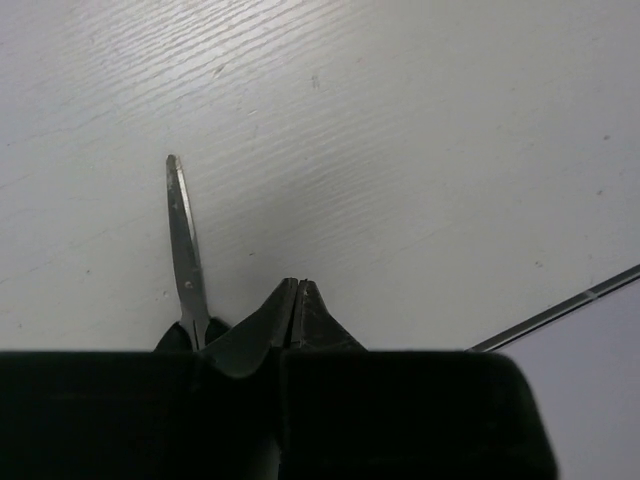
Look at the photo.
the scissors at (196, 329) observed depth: 23 cm
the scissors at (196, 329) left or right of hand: Left
